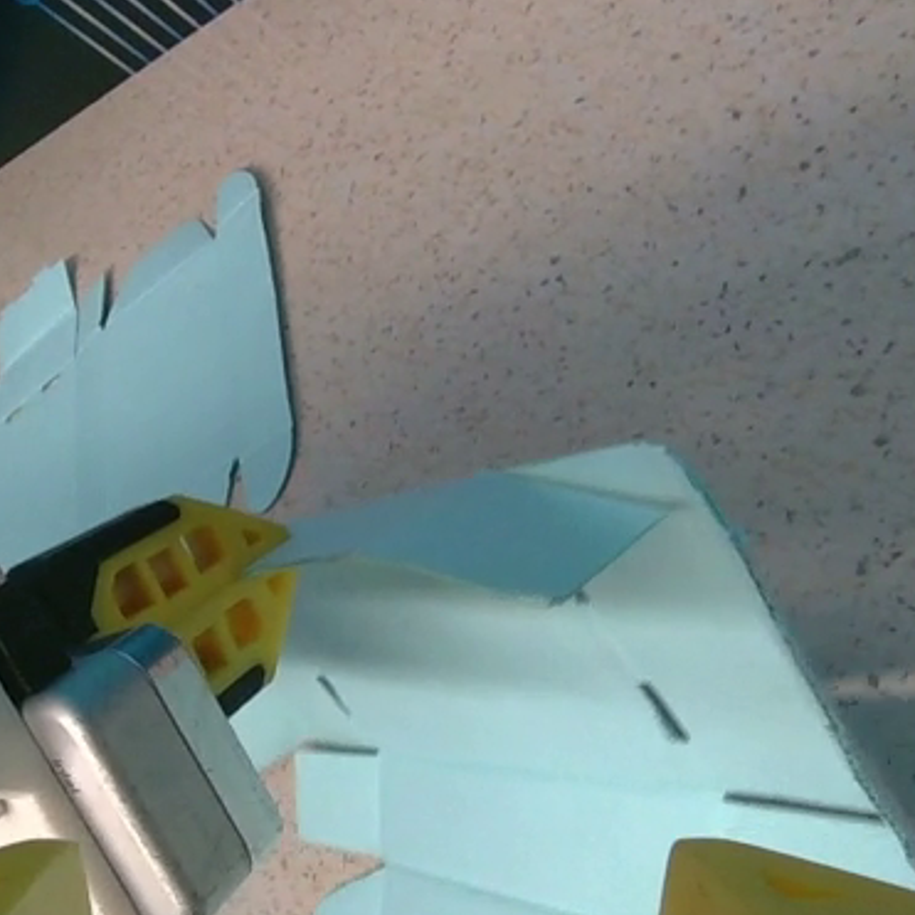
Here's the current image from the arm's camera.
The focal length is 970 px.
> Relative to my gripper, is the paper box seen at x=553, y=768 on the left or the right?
right
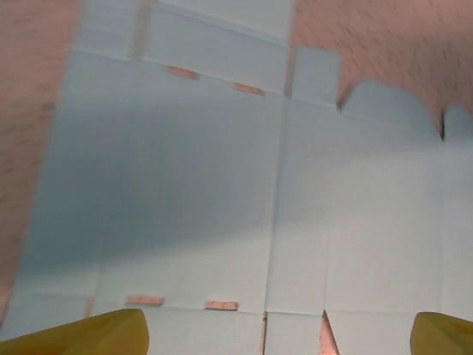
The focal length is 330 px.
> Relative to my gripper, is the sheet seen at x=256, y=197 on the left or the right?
left
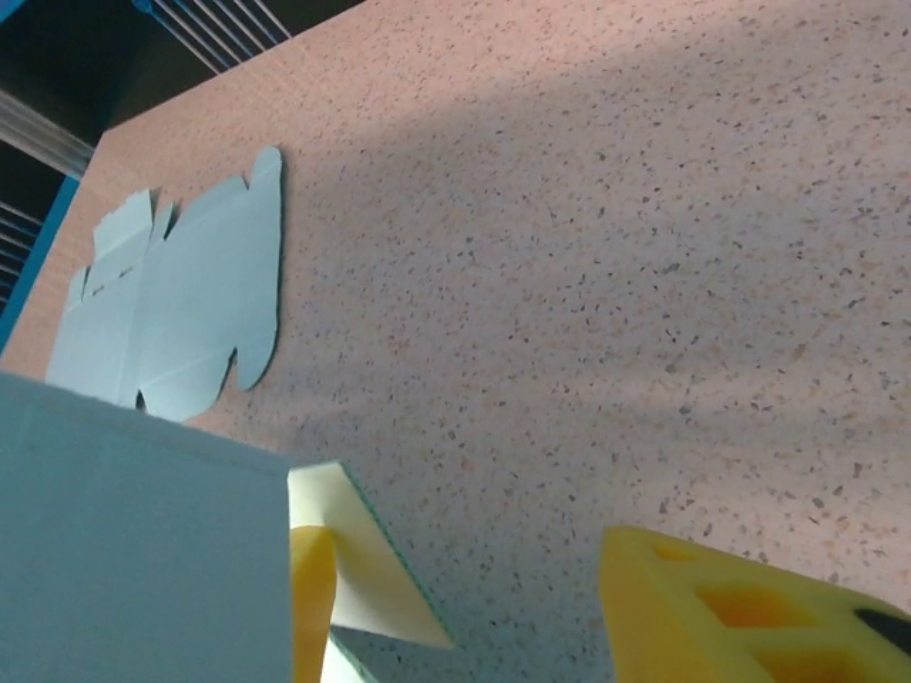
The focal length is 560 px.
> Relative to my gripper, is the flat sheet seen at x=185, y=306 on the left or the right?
left
